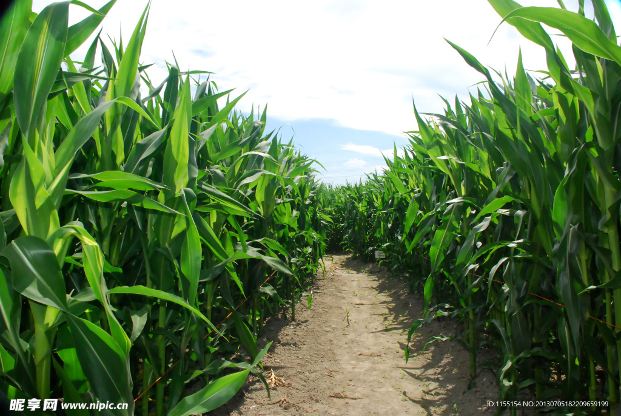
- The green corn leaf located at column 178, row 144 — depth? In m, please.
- Around 1.635 m.
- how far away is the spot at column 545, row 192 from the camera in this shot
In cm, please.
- Around 187.8 cm.
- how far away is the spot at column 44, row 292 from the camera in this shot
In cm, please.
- Around 110.9 cm.
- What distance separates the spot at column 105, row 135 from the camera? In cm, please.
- Around 163.5 cm.
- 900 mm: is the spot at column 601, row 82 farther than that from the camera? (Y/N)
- Y.
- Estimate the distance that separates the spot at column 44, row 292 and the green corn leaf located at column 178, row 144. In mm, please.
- Around 757 mm.
